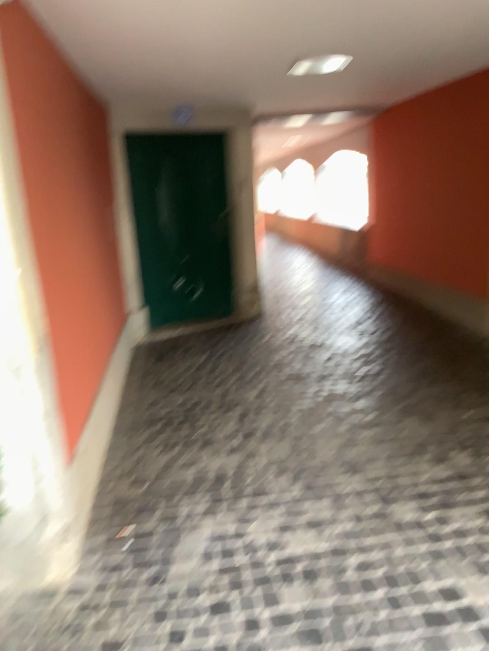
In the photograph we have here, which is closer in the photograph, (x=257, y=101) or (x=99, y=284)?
(x=99, y=284)

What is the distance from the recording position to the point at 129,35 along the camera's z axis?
8.81ft

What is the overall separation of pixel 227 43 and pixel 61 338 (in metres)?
1.82

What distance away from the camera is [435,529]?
2238 mm

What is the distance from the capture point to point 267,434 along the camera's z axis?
10.3ft

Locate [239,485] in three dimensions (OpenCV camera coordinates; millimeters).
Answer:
(-29, 786, 2641)

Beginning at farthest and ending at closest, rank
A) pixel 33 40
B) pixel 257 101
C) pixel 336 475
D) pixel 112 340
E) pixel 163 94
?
pixel 257 101, pixel 112 340, pixel 163 94, pixel 336 475, pixel 33 40

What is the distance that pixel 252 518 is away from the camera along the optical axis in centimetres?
238

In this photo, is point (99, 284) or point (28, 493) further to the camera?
point (99, 284)

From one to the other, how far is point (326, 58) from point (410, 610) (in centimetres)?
309

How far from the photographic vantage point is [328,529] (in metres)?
2.29

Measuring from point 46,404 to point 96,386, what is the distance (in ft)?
4.10

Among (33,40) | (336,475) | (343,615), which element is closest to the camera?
(343,615)

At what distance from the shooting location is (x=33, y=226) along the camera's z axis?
6.62ft

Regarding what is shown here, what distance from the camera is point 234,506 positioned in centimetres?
248

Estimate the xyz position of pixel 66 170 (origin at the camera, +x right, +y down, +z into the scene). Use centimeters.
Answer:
(-93, -80, 283)

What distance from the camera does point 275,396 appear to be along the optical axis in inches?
145

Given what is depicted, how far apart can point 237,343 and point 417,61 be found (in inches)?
102

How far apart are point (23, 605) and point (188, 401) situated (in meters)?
1.83

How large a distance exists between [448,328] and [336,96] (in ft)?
7.43

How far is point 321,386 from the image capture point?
379 centimetres

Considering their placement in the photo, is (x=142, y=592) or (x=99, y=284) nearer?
(x=142, y=592)

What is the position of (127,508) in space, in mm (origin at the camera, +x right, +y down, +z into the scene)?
(-544, 854, 2512)
